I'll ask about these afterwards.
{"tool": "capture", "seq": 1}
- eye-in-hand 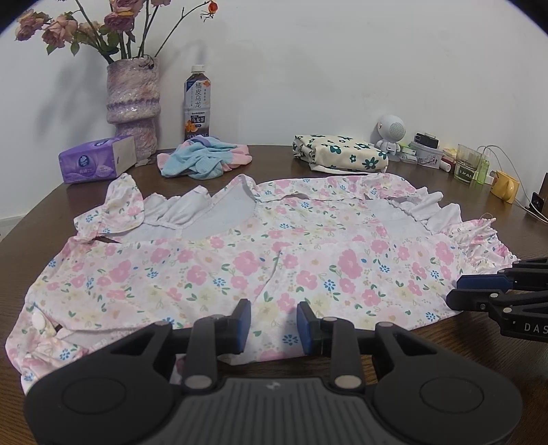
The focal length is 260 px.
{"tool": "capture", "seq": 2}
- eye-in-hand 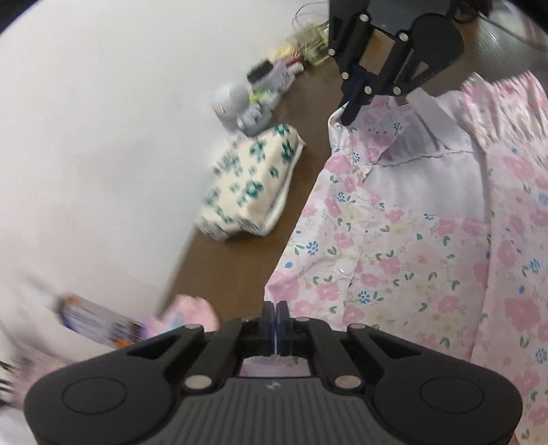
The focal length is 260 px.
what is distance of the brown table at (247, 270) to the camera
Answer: Looks like 12.5 inches.
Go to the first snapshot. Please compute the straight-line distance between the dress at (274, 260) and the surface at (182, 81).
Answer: Just about 22.2 inches.
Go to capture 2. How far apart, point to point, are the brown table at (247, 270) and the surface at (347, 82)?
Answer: I'd say 9.6 inches.
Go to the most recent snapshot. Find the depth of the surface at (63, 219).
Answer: 13.3 inches or so.
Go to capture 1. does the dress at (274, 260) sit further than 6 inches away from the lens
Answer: yes
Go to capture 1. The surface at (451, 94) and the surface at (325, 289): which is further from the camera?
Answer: The surface at (451, 94) is further away.
